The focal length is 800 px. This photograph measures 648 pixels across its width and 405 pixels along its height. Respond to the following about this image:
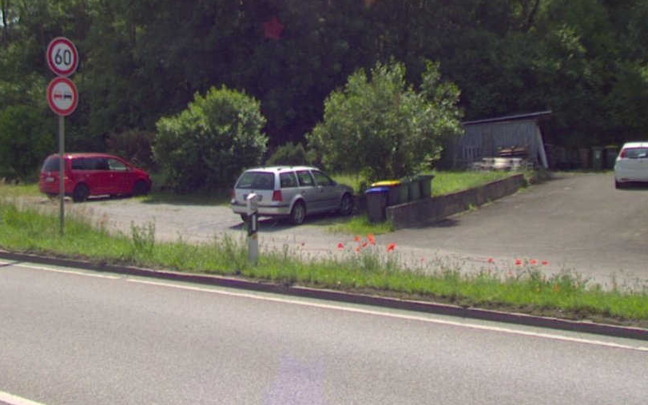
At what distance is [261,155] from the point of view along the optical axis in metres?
28.8

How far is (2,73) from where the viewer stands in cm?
5178

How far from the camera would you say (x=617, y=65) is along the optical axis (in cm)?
4003

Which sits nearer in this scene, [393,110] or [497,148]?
[393,110]

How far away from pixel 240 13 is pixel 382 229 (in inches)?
844

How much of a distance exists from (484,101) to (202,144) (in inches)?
612

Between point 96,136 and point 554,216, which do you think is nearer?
point 554,216

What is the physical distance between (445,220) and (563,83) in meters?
19.4

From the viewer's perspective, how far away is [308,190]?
2105cm

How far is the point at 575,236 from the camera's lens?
719 inches

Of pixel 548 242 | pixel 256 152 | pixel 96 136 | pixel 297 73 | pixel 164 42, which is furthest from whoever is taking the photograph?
pixel 96 136

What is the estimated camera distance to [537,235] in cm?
1869

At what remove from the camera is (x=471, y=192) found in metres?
24.2

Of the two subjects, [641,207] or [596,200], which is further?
[596,200]

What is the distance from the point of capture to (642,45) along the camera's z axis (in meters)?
41.1

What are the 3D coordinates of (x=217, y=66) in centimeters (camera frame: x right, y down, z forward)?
(-518, -641, 3819)

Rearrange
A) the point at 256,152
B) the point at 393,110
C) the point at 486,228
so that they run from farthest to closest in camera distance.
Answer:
1. the point at 256,152
2. the point at 393,110
3. the point at 486,228

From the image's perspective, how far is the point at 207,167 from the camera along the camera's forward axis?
27.9 metres

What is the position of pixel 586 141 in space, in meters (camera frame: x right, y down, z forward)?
(12.42, -2.86, 39.31)

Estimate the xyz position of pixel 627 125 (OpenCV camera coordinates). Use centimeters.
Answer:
(1365, -347, 3752)

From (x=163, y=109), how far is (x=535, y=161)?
1912cm

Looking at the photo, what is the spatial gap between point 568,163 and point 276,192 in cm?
2160

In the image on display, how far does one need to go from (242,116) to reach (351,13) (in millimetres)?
11662
